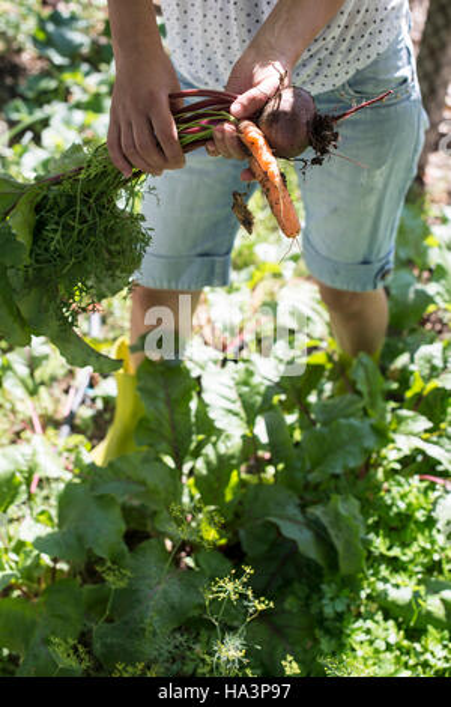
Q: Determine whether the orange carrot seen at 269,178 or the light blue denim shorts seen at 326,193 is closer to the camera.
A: Going with the orange carrot.
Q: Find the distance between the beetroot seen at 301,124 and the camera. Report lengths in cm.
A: Close to 122.2 cm.
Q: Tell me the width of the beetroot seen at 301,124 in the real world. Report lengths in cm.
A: Probably around 7.2 cm.
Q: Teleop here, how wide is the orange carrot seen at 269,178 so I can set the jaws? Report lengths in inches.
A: Just about 1.0 in.
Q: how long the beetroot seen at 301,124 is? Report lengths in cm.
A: Approximately 14.6 cm.
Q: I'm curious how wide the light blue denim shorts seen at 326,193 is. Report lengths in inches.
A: My estimate is 15.8 in.
